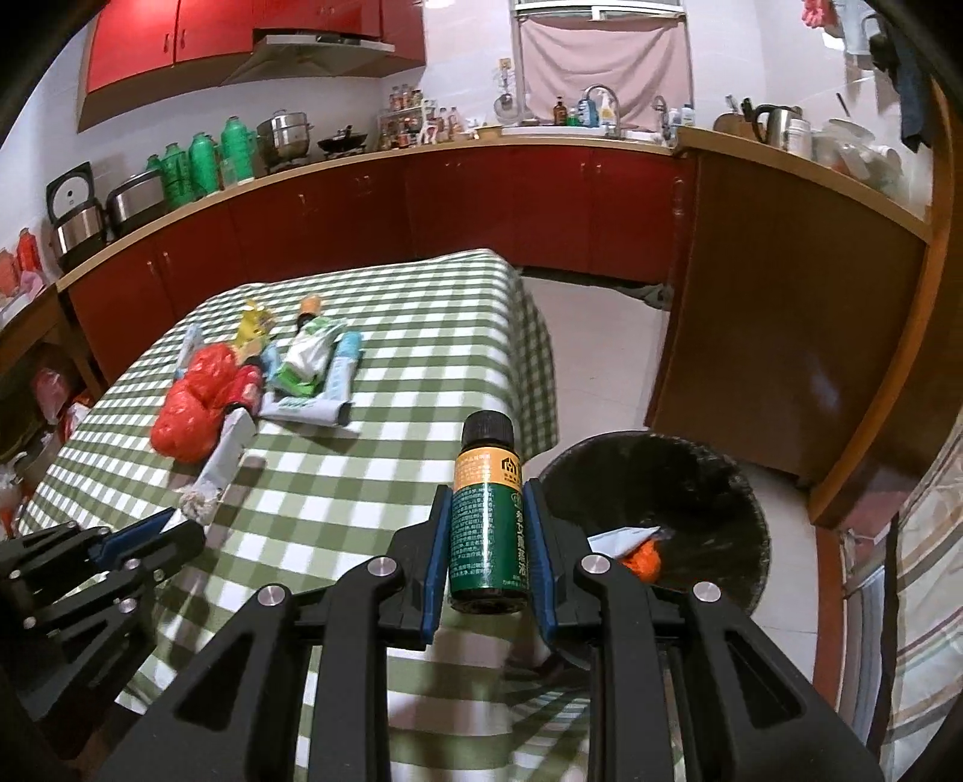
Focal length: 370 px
Edge to edge, how wide is the small dark green bottle at (489, 560)? Reply in plain English.
Best guess: 2.1 centimetres.

Give me the direct distance from the red plastic bag at (212, 367) to the small dark green bottle at (489, 560). Reply in plain English.
It comes to 22.8 centimetres.

